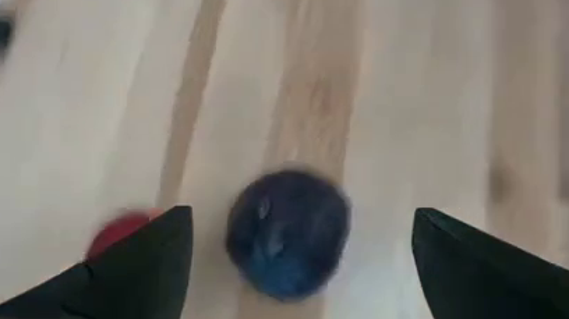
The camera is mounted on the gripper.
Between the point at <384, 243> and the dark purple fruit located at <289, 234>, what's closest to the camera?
dark purple fruit located at <289, 234>
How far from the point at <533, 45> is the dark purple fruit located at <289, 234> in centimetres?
22.6
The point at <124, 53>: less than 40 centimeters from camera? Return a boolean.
true
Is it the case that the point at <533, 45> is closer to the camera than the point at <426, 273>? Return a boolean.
false
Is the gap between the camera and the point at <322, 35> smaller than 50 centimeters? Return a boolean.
true
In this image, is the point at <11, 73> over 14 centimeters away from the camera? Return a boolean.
true
